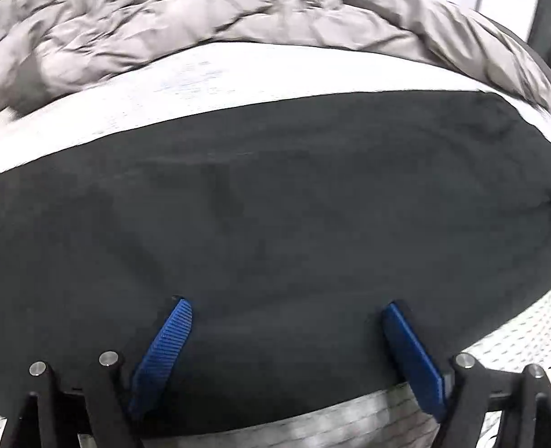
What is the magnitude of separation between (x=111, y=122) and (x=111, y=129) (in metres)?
0.026

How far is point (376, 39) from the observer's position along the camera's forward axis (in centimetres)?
61.9

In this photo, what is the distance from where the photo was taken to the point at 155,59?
0.551 m

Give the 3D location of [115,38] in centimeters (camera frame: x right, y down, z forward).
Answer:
(-40.1, -46.3, 50.9)

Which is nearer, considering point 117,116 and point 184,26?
point 117,116

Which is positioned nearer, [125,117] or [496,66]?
[125,117]

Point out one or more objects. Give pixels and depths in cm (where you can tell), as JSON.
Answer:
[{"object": "rumpled grey duvet", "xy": [204, 24], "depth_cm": 58.0}, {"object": "white mattress", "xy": [204, 82]}]

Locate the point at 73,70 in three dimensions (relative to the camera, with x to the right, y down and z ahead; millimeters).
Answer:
(-443, -336, 432)

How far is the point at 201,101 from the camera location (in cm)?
40.1

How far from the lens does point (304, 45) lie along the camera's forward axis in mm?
628

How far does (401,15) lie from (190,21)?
22.78 inches

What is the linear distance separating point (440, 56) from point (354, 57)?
0.873 feet

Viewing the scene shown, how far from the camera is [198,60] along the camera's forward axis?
1.812ft

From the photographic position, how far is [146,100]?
15.91 inches

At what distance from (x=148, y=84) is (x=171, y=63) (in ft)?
0.409

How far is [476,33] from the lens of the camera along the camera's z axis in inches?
21.15

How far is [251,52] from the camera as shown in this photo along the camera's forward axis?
1.994ft

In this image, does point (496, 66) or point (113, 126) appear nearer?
point (113, 126)
